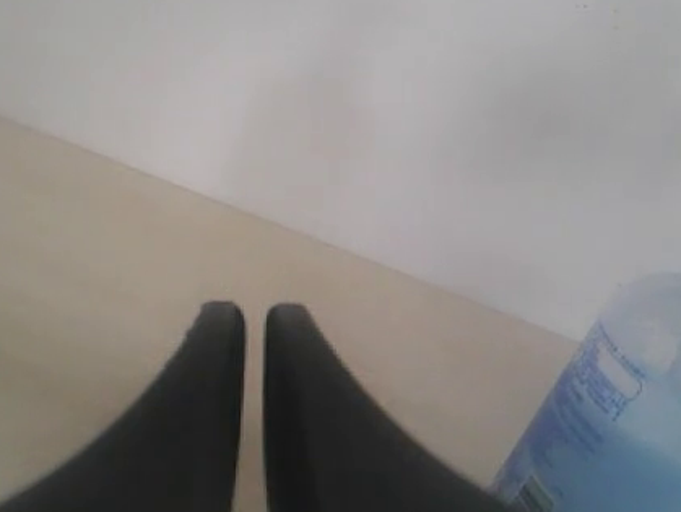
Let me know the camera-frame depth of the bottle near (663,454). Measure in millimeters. 365
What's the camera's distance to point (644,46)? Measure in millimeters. 629
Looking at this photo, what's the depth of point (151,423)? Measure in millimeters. 81
